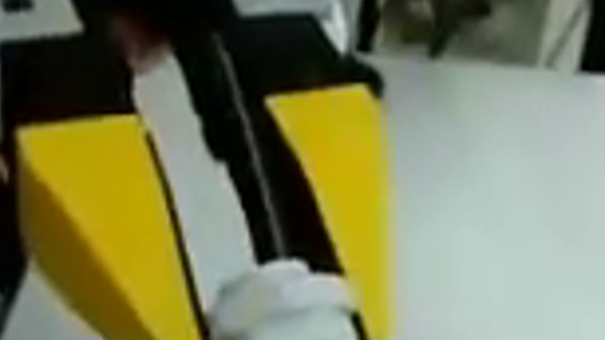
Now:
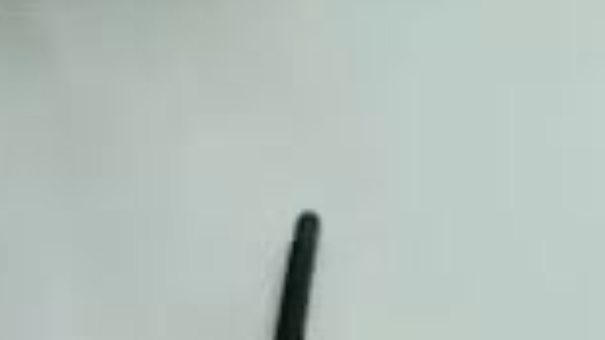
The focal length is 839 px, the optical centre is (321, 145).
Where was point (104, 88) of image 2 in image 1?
[555, 153]
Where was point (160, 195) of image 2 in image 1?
[591, 215]
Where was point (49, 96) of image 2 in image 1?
[527, 149]
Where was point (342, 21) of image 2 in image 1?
out of view
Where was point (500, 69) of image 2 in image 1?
out of view
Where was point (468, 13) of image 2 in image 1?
out of view
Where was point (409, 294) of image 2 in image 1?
out of view
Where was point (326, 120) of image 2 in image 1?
out of view
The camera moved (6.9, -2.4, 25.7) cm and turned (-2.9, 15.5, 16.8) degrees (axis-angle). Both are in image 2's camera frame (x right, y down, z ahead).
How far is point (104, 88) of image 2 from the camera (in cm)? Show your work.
Same point in image 1: (555, 153)
Lens distortion: too large to triangulate
Estimated depth ≈ 27.0 cm
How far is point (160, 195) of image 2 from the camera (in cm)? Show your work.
Same point in image 1: (591, 215)
Lens distortion: too large to triangulate
Estimated depth ≈ 21.7 cm
